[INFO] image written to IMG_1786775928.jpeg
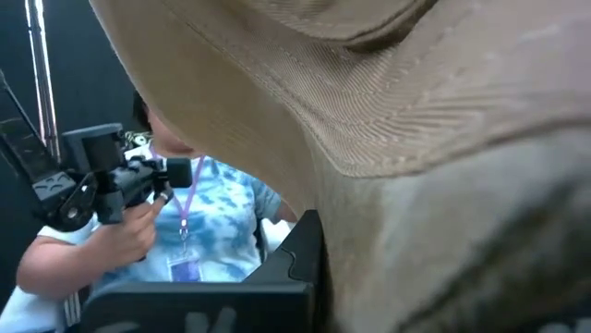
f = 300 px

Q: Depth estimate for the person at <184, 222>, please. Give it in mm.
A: 678 millimetres.
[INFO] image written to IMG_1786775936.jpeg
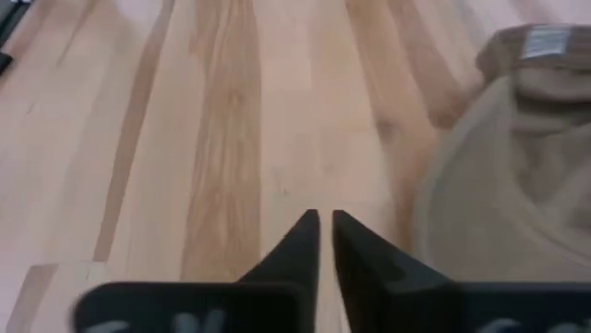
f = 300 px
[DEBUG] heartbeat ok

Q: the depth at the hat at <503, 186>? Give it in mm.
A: It's roughly 204 millimetres from the lens.
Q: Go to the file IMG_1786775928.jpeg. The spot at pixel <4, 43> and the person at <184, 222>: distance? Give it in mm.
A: Somewhere around 1469 millimetres.
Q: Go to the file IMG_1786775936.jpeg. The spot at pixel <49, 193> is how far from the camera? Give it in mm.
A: It's about 198 millimetres away.
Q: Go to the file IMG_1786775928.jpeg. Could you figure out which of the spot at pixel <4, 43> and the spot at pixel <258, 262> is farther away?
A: I'd go with the spot at pixel <4, 43>.
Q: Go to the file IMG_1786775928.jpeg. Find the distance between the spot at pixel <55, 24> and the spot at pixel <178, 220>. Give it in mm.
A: About 1434 millimetres apart.
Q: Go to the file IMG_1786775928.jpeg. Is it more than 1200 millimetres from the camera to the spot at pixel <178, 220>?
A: No
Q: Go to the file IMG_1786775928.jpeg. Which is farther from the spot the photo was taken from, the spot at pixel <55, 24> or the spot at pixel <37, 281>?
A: The spot at pixel <55, 24> lies farther out.
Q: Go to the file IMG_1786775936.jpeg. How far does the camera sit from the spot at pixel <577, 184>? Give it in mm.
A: Roughly 195 millimetres from the viewpoint.
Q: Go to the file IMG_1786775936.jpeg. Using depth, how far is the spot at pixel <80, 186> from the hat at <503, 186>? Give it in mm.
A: Roughly 288 millimetres.
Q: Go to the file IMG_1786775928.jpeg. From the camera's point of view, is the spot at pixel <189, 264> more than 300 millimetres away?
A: Yes
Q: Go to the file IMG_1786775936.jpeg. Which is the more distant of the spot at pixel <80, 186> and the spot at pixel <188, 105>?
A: That's the spot at pixel <188, 105>.
